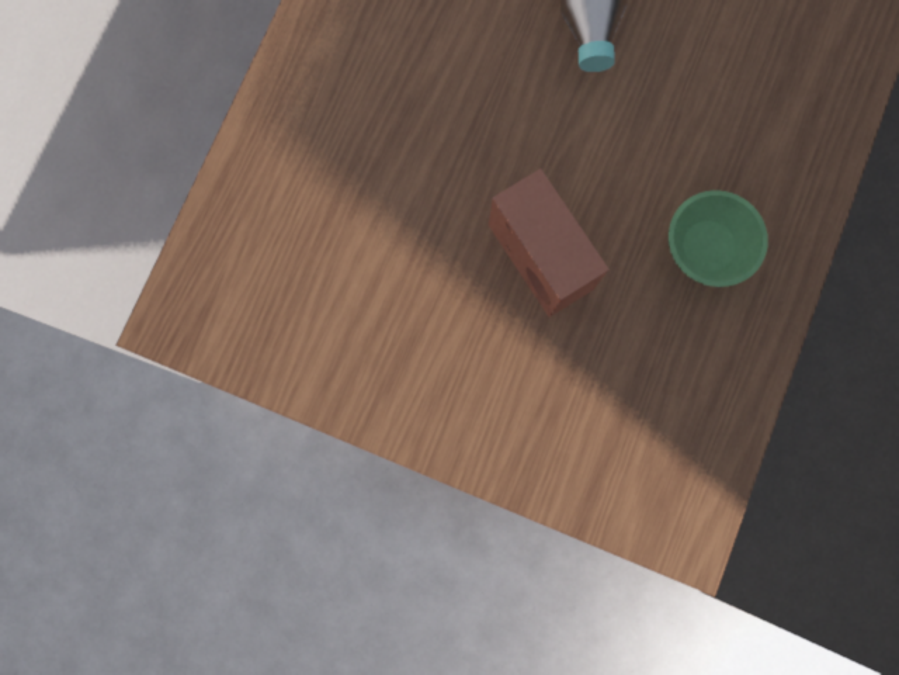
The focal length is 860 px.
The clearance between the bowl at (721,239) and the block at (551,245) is 2.5 in.
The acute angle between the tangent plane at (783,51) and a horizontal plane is 0°.
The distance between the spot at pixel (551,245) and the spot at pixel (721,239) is 6.6 in.
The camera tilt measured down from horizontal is 81°.
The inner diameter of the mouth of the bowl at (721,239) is 2.9 in.
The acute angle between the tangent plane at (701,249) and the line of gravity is 90°.
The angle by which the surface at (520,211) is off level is 0°.
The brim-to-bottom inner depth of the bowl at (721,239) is 1.0 in.
